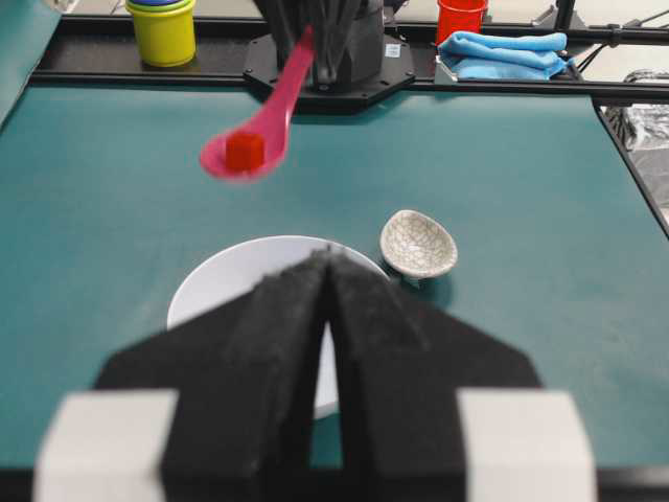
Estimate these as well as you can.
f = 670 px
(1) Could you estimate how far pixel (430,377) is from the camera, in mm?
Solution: Approx. 63 millimeters
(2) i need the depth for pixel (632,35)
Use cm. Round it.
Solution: Approx. 98 centimeters
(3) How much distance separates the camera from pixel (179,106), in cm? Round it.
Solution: Approx. 75 centimeters
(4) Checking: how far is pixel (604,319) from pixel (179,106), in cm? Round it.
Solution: Approx. 49 centimeters
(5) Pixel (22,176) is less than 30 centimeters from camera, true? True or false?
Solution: False
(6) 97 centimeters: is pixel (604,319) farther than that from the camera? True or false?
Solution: False
